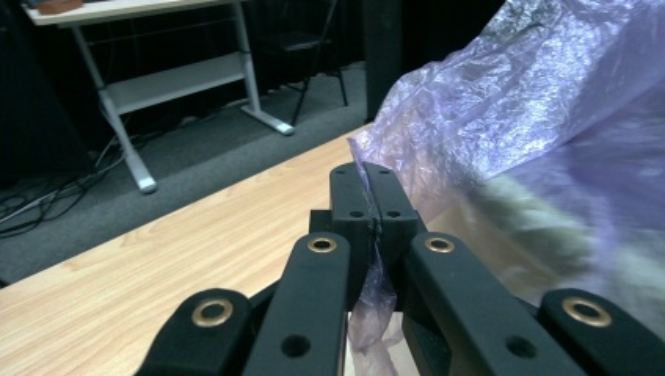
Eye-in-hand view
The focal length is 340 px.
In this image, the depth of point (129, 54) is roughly 164.6 cm.
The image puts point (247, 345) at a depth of 5.5 cm.
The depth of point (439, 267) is 6.8 cm.
